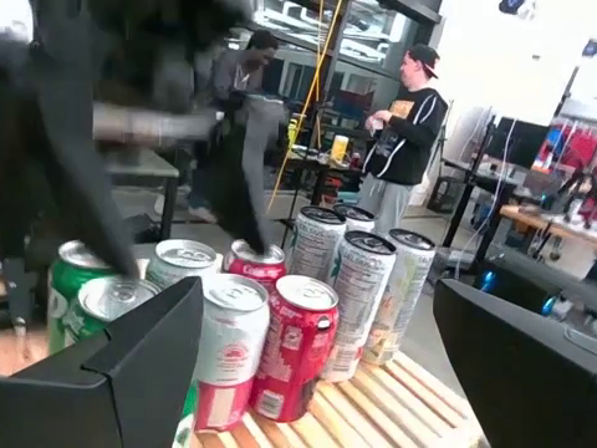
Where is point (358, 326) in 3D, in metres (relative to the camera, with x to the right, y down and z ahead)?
(0.061, 0.104, 0.410)

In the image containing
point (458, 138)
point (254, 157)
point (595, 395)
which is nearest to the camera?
point (595, 395)

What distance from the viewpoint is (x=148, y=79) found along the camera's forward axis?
19.1 cm

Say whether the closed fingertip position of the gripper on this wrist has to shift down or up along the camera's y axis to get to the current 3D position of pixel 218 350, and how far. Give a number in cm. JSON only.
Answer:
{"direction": "down", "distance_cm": 7.6}

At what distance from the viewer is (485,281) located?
3.037m

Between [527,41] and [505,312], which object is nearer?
[505,312]

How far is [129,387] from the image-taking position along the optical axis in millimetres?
65

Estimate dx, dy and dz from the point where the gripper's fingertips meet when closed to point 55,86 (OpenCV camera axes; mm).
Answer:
(-97, -68, 33)

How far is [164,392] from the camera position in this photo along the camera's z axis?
0.079m

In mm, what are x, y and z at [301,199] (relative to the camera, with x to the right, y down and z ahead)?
(29, -241, 4003)

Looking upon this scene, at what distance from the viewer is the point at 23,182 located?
163mm

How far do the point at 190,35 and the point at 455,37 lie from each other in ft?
16.798

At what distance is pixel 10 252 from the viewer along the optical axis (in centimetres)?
79.7

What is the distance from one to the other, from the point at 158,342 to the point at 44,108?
112mm

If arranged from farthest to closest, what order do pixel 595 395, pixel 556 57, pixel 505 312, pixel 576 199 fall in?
pixel 556 57 > pixel 576 199 > pixel 505 312 > pixel 595 395

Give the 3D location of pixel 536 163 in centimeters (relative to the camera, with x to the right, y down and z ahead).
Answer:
(196.3, -49.8, 333.6)

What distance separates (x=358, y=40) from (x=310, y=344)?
4.570 metres

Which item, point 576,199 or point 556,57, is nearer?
point 576,199

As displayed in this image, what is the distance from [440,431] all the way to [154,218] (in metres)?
2.923

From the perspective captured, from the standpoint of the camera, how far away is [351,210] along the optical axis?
507 millimetres

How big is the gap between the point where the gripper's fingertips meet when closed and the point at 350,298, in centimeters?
29.8

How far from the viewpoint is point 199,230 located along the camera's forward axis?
3.257 meters

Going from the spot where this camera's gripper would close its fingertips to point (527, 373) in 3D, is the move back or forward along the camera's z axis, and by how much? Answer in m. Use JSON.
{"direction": "back", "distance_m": 0.037}

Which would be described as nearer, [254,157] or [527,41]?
[254,157]

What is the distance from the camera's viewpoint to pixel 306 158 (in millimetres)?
2907

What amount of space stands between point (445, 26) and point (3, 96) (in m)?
5.227

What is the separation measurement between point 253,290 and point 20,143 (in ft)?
0.685
